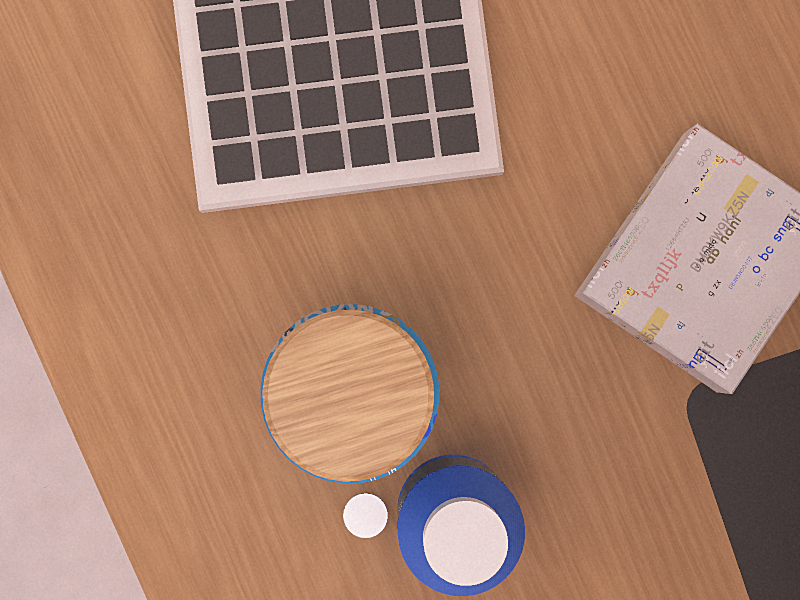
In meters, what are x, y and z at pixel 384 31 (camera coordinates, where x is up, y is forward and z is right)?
(0.114, 0.572, -0.007)

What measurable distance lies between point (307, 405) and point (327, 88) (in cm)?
17.1

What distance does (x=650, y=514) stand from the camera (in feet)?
1.900

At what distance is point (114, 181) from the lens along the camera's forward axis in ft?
1.913

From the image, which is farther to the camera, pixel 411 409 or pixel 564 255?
pixel 564 255

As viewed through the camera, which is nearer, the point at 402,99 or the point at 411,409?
the point at 411,409

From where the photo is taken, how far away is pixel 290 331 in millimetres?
470

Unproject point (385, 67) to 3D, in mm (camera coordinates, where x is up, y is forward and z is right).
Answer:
(98, 569, -6)

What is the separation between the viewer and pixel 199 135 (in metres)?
0.570

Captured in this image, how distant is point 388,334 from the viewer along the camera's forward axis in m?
0.452

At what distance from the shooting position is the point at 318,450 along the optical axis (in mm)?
450

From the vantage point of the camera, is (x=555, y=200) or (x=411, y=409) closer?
(x=411, y=409)

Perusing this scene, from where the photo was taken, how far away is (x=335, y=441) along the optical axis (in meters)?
0.450

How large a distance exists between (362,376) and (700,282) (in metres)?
0.173

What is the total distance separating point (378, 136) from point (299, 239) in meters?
0.057

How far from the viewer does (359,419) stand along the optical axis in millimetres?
450

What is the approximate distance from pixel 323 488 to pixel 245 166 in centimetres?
14.1
